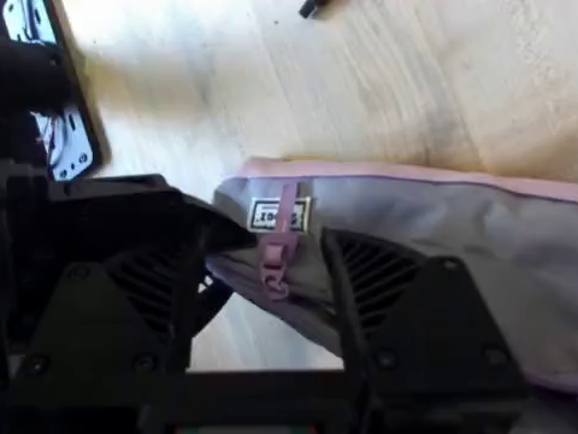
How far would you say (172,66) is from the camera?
1.100 feet

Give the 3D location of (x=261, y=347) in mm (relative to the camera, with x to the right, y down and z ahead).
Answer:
(-20, 95, 321)

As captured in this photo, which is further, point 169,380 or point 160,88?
point 160,88

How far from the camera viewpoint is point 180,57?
330mm

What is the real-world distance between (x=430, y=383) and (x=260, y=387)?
0.041 metres

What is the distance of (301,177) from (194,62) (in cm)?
14.6

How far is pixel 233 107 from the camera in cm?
30.9

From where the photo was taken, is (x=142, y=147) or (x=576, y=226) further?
(x=142, y=147)

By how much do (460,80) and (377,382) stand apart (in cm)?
17.6

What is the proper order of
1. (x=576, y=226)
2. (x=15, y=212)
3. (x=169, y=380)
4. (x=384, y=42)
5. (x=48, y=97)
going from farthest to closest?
(x=48, y=97), (x=384, y=42), (x=576, y=226), (x=15, y=212), (x=169, y=380)

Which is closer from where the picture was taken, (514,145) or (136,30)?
(514,145)

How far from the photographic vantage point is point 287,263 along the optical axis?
0.683 feet

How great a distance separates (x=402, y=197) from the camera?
8.59 inches

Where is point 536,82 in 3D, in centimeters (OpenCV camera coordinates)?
(11.6, -6.3, 21.3)

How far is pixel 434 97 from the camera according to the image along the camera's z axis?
0.238 meters

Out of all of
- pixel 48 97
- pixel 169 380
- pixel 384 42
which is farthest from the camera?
pixel 48 97

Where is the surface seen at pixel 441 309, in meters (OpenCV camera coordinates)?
(0.045, 0.027, 0.134)

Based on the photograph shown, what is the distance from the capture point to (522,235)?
0.666ft

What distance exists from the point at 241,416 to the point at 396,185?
15.0 centimetres

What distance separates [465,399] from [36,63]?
1.382 feet

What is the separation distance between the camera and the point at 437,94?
0.775 feet

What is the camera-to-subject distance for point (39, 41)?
0.403 m

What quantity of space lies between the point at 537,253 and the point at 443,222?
4.1 centimetres
